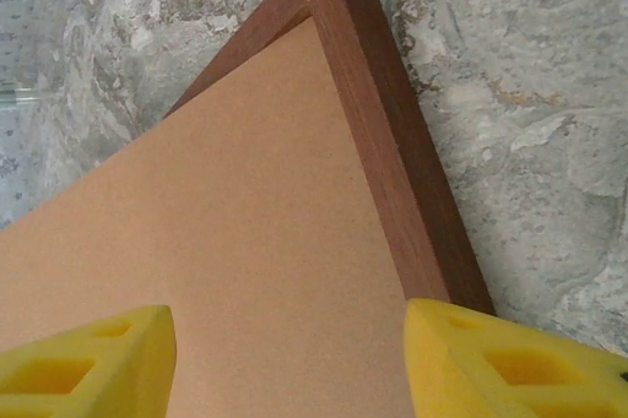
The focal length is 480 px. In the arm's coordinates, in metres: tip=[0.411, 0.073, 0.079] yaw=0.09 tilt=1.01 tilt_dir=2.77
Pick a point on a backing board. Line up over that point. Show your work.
Backing board: at (221, 266)
Going straight down, the gripper lands at: (449, 272)
Gap right in the picture: about -0.095 m
Gap up in the picture: about -0.019 m
Picture right, in the arm's axes = (cos(yaw), sin(yaw)) = (cos(0.09), sin(0.09)) = (0.996, 0.090)
Picture up, in the arm's axes = (-sin(yaw), cos(yaw)) = (-0.090, 0.996)
Move = gap right * picture right + gap up * picture up = -0.095 * (0.996, 0.090) + (-0.019) * (-0.090, 0.996) = (-0.093, -0.027) m
Goal = tip + move = (0.411, 0.073) + (-0.093, -0.027) = (0.318, 0.046) m
Length of the move = sqrt((-0.093)^2 + (-0.027)^2) = 0.097 m
Lined up already (within 0.02 m)? 0.097 >= 0.02, so no
